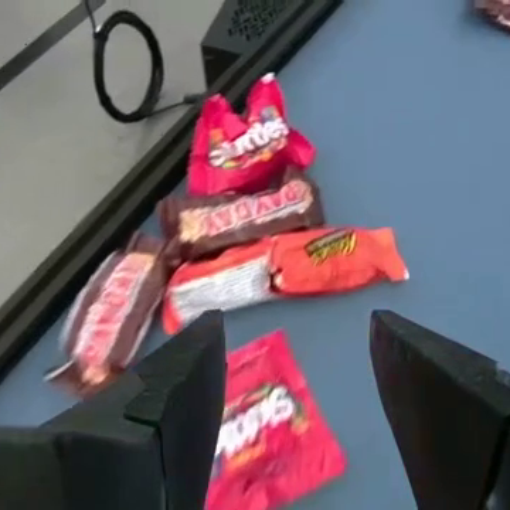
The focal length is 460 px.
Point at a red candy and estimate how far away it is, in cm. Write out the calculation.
Location: (242, 149)
Edge pixels: (188, 168), (286, 117)
Size in the image = √((286 - 188)² + (168 - 117)²) = 110 px
Physical size ≈ 6.4 cm
Distance = focal length × physical size / size in the image = 460 × 6.4 / 110 = 26.8 cm
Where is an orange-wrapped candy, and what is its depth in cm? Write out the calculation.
Location: (327, 261)
Edge pixels: (335, 229), (340, 291)
Size in the image = √((340 - 335)² + (291 - 229)²) = 62 px
Physical size ≈ 3.4 cm
Distance = focal length × physical size / size in the image = 460 × 3.4 / 62 = 25.2 cm
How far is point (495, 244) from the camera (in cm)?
26.7
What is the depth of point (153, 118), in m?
1.319
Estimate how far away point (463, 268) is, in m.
0.261
